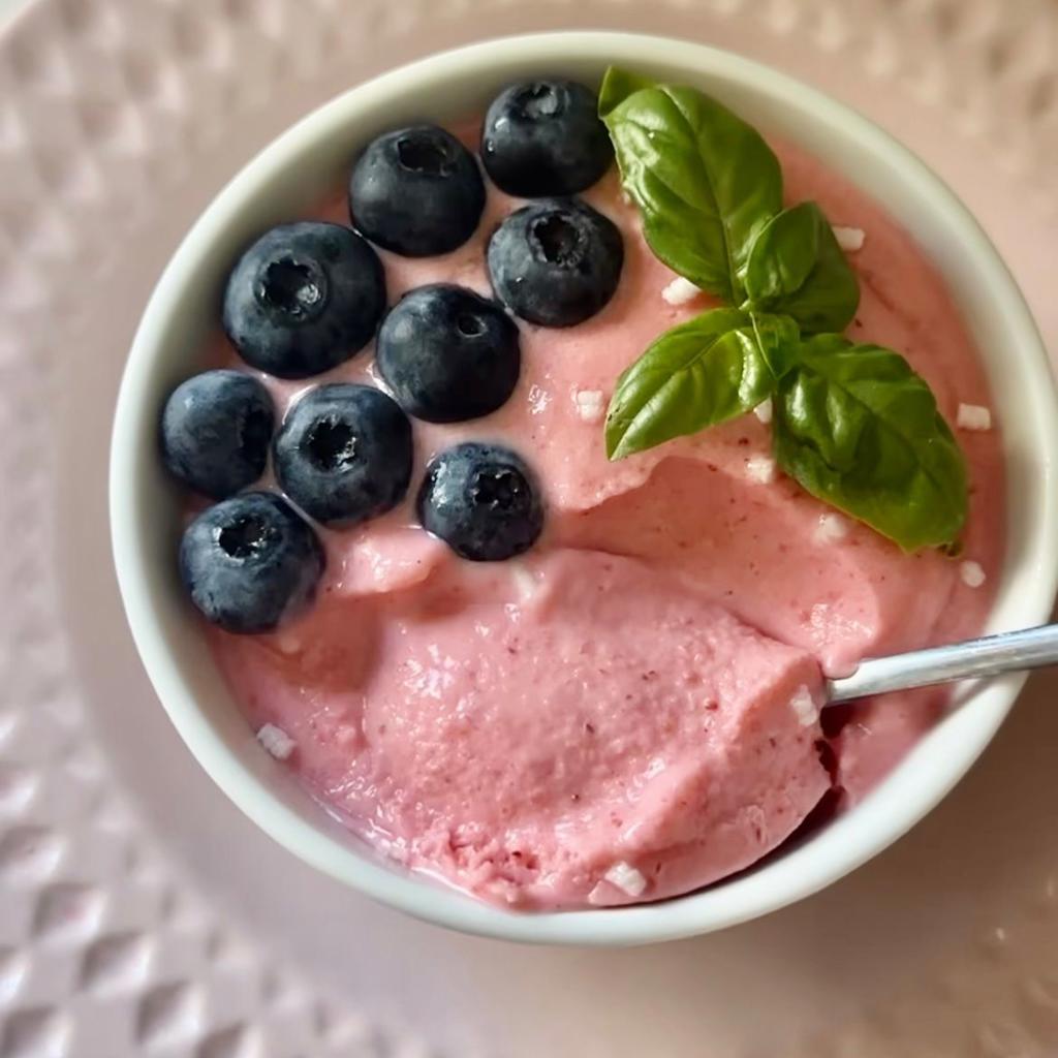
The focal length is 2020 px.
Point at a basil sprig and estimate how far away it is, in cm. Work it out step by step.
Position in the image: (768, 321)
Edges: (608, 72), (916, 546)
Span in the image = √((916 - 608)² + (546 - 72)²) = 565 px
Real span ≈ 5.9 cm
Depth = focal length × real span / span in the image = 2020 × 5.9 / 565 = 21.1 cm
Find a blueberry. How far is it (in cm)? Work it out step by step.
Position in the image: (305, 300)
Edges: (237, 348), (372, 251)
Span in the image = √((372 - 237)² + (348 - 251)²) = 166 px
Real span ≈ 1.8 cm
Depth = focal length × real span / span in the image = 2020 × 1.8 / 166 = 21.9 cm
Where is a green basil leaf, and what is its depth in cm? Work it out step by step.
Position in the image: (694, 181)
Edges: (648, 88), (741, 300)
Span in the image = √((741 - 648)² + (300 - 88)²) = 232 px
Real span ≈ 2.5 cm
Depth = focal length × real span / span in the image = 2020 × 2.5 / 232 = 21.8 cm
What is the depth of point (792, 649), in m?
0.217
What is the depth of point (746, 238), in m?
0.215
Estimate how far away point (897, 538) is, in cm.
21.2
